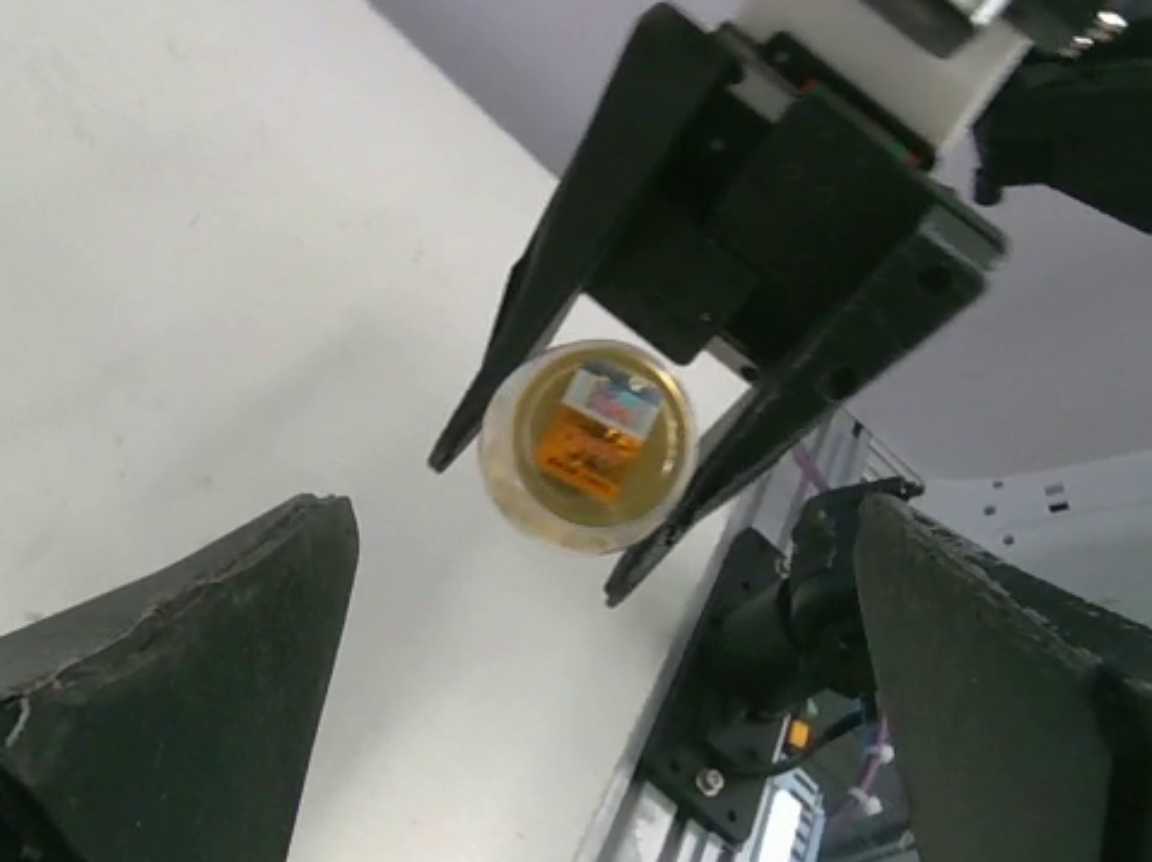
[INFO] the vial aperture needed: 0.044 m
